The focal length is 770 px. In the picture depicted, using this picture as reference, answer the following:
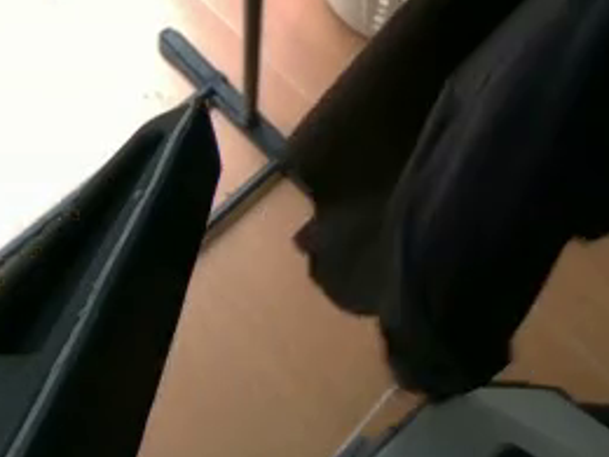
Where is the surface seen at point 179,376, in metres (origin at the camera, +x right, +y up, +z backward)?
(-0.169, -0.205, -1.145)

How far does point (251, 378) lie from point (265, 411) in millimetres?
51

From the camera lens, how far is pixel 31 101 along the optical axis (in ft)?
3.93

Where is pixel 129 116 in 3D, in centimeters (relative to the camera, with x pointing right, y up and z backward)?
(-25.9, 17.5, -121.0)

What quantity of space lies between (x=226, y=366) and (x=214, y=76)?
1.463 ft

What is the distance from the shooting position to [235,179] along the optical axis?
1211 millimetres

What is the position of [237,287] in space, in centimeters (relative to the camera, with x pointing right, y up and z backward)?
(-9.3, -8.4, -118.2)

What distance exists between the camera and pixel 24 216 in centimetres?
116.5

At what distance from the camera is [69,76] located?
1210 millimetres

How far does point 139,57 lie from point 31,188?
252mm

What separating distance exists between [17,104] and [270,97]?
36.6cm

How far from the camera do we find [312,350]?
1175 mm

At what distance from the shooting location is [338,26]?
1.29 metres

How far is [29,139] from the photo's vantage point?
1186 mm

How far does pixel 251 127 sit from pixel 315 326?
1.071ft

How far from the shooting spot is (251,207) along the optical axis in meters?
1.21

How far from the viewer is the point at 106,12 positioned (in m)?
1.24
